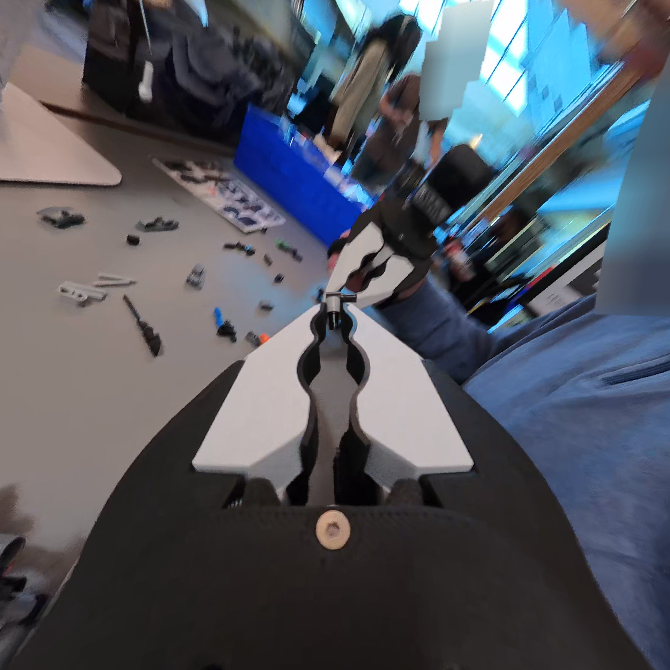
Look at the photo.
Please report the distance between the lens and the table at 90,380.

The camera is 166 millimetres from the table at 90,380.

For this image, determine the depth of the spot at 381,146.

I'd say 2074 millimetres.

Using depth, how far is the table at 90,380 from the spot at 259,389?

I get 148 millimetres.

